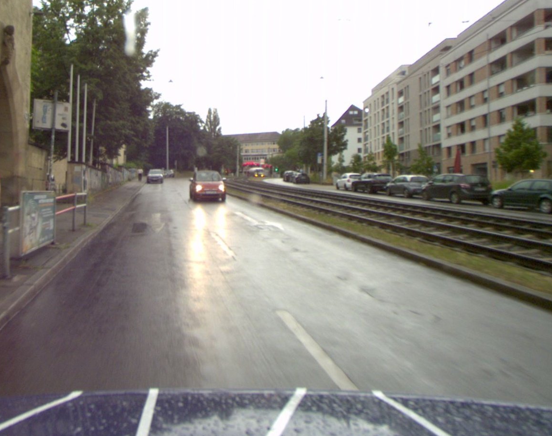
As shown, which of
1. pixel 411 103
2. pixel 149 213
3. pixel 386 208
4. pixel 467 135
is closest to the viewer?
pixel 149 213

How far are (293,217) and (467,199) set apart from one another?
14.5 m

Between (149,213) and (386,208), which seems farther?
(386,208)

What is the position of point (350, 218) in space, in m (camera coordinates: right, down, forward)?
(2.10, -0.06, 15.22)

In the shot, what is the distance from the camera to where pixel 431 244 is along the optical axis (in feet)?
36.1

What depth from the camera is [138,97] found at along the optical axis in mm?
30734

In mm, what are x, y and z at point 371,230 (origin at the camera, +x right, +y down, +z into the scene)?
(2113, 251, 11819)

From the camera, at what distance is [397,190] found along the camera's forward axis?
105ft

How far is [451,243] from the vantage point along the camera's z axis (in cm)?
1055

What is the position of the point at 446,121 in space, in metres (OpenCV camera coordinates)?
(22.73, -14.06, 70.11)

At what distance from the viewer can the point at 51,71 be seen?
21.4 m

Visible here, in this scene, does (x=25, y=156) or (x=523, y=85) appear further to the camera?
(x=523, y=85)

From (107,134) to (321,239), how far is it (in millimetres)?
18667

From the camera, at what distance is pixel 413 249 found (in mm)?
9568

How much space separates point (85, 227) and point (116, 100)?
1725cm

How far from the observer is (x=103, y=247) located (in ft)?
29.1

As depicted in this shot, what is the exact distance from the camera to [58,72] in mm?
21878

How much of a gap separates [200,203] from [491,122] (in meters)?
48.0

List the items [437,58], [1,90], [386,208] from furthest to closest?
[437,58] → [386,208] → [1,90]

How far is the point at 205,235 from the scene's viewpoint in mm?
10739

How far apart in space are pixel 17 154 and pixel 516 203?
21.0m

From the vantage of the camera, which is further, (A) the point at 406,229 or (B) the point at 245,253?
(A) the point at 406,229

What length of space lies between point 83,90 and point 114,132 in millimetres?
4217
